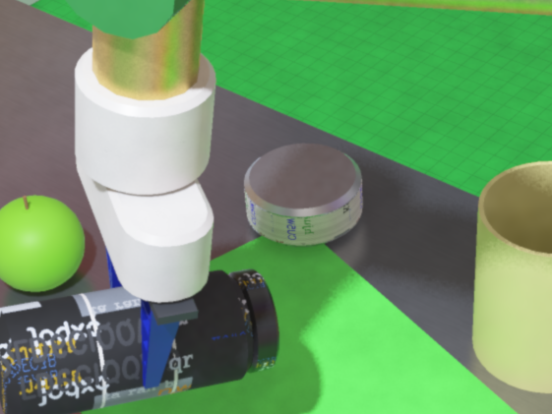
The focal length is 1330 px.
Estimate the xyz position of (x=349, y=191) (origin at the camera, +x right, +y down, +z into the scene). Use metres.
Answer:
(0.052, -0.011, 0.941)

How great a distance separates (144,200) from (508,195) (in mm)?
301

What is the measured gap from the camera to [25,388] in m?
0.67

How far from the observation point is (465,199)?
982 millimetres

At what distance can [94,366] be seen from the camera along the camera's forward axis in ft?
2.25

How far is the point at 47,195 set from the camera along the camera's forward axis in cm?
101.7

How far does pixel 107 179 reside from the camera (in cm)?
61.0

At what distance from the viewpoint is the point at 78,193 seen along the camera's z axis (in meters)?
1.02

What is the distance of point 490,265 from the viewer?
79.4 cm

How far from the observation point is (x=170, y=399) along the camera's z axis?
84.3cm

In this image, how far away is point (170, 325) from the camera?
2.131 feet

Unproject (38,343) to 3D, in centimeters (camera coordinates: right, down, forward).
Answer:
(-12.1, 7.0, 67.8)

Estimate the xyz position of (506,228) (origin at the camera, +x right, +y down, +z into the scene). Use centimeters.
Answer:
(14.7, 1.4, 85.0)
